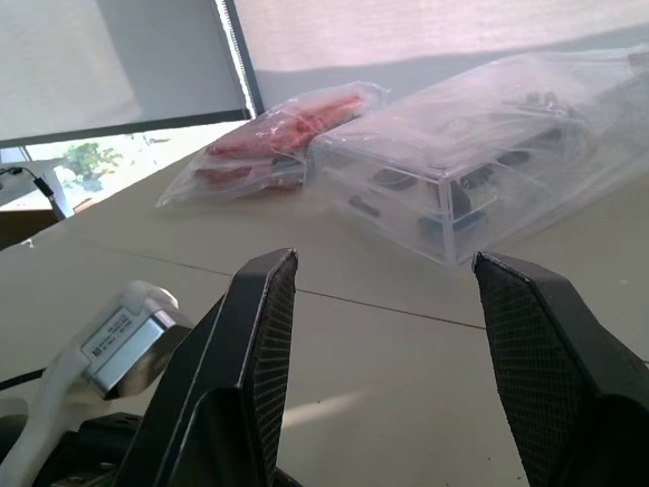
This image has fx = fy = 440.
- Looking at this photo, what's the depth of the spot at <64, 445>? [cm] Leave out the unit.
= 15.6
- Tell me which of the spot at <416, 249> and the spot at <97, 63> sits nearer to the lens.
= spot at <416, 249>
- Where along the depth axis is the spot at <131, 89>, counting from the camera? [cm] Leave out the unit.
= 110.3
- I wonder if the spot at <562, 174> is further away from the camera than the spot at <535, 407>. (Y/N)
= Y
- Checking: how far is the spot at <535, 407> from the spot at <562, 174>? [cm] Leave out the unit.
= 34.1
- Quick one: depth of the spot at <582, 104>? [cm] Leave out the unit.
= 34.9
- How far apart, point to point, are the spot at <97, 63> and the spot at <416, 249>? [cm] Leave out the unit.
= 107.7
